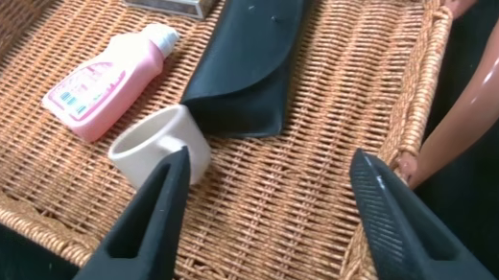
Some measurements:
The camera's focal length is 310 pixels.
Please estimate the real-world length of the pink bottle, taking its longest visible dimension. 114 mm
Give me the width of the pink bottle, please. 47 mm
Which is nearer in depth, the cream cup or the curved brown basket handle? the curved brown basket handle
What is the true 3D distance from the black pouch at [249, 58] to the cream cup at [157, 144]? 88 mm
